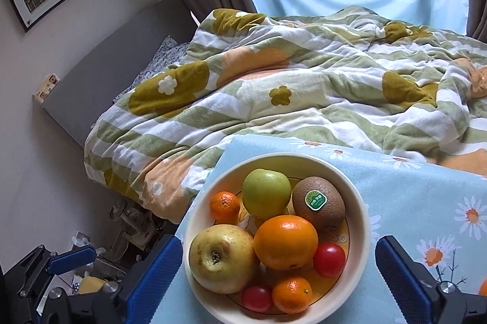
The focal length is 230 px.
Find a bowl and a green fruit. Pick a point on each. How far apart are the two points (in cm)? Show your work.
Bowl: pixel (296, 166), depth: about 26.7 cm
Green fruit: pixel (265, 190), depth: about 23.2 cm
Difference across the image: about 4.2 cm
Depth difference = 26.7 - 23.2 = 3.5 cm
Distance = sqrt(difference across the image^2 + depth difference^2) = sqrt(4.2^2 + 3.5^2) = 5.5 cm
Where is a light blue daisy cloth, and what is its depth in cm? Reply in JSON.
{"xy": [468, 225], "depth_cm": 19.1}
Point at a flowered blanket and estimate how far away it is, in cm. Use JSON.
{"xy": [352, 77], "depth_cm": 59.9}
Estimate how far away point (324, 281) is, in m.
0.202
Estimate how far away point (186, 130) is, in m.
0.695
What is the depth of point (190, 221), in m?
0.254
